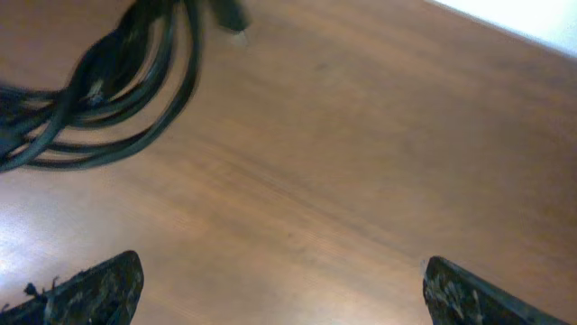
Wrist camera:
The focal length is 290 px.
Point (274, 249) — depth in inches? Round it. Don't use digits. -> fifteen inches
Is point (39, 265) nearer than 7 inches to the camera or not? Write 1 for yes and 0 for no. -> 0
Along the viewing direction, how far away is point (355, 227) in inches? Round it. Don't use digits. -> sixteen inches
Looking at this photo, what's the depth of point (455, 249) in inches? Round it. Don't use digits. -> sixteen inches
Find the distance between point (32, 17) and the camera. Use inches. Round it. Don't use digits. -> seventeen inches
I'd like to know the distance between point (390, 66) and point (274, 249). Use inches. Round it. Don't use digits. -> thirteen inches
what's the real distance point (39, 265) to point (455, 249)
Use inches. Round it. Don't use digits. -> twenty-two inches
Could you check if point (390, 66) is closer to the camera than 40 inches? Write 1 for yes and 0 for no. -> 1
